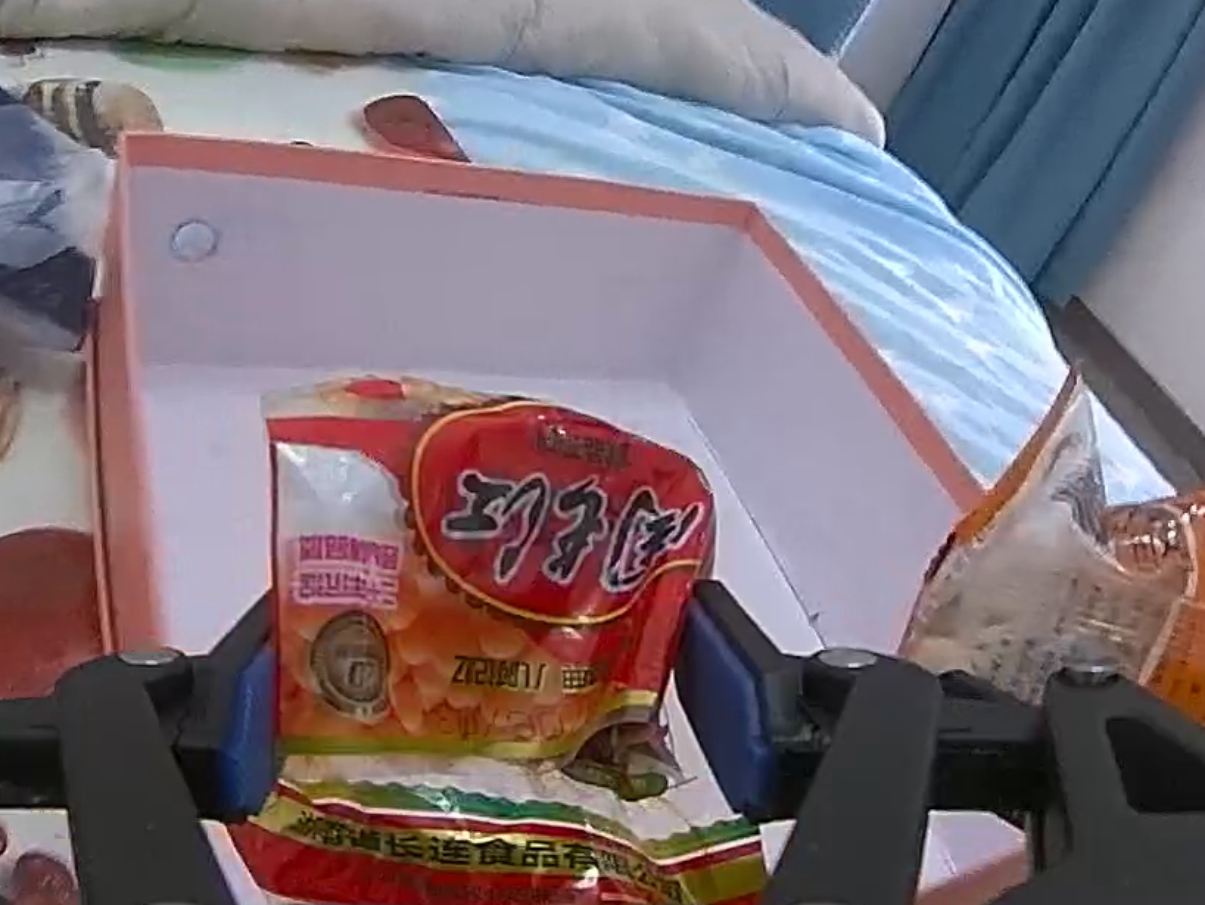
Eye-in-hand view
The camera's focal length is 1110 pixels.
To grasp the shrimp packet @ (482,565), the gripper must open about 5.3 cm.
